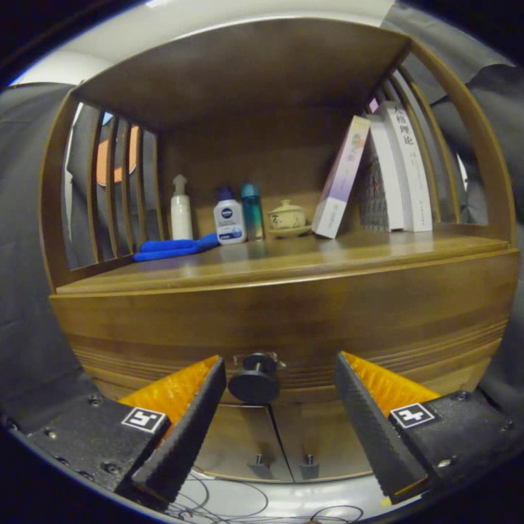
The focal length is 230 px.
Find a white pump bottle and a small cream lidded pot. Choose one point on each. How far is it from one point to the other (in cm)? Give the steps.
White pump bottle: pixel (180, 211), depth: about 47.4 cm
Small cream lidded pot: pixel (287, 217), depth: about 43.3 cm
Offset in the image plane: about 23.6 cm
Depth offset = 47.4 - 43.3 = 4.1 cm
Total distance = sqrt(offset in the image plane^2 + depth offset^2) = sqrt(23.6^2 + 4.1^2) = 24.0 cm
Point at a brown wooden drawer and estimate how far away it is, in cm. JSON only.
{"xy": [287, 324], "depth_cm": 17.0}
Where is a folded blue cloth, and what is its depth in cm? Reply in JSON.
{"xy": [174, 248], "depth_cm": 39.2}
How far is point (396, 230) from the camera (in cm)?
34.6
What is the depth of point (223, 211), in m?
0.471
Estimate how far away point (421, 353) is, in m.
0.169
